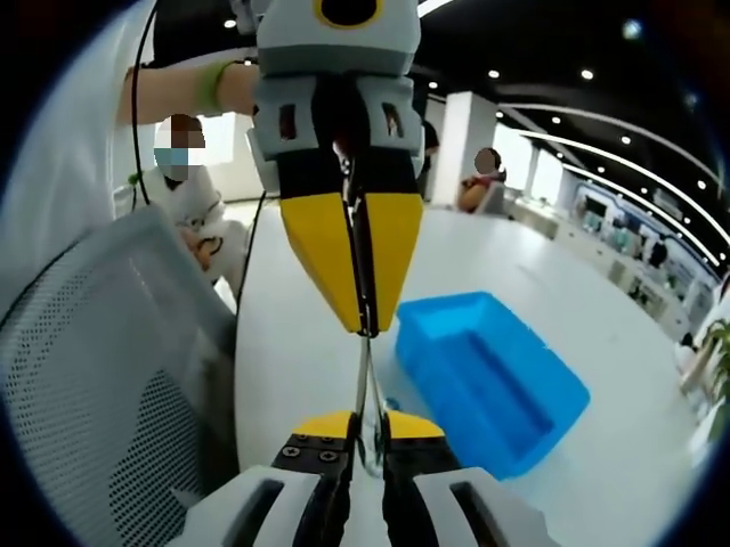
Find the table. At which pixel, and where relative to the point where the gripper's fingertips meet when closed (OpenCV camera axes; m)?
[291, 365], offset (-0.073, 0.006, 0.081)

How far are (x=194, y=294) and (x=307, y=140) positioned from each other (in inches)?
7.84

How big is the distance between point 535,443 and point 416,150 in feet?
0.779

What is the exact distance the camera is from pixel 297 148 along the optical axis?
0.082 metres

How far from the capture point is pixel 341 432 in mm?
82

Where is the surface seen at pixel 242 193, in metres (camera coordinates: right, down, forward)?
(-2.142, -1.686, 3.511)

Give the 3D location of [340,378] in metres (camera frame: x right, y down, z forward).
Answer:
(-0.023, 0.076, 0.201)

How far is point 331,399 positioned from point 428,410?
3.19 inches

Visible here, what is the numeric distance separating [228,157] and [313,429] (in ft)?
14.521

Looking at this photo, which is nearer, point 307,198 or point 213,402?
point 307,198

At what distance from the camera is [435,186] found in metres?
3.817

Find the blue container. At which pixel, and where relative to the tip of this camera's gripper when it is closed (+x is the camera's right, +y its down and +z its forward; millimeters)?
[502, 382], offset (132, 30, 79)

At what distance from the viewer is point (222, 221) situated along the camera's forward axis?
868 mm

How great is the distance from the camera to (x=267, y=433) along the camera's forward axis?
0.477 ft

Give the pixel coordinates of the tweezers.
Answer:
[363,377]

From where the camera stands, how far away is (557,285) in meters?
0.445

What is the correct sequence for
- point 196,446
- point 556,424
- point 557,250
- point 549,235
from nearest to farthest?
point 196,446, point 556,424, point 557,250, point 549,235

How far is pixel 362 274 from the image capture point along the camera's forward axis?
8.6 cm

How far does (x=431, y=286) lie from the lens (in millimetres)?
357

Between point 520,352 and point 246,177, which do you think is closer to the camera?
point 520,352
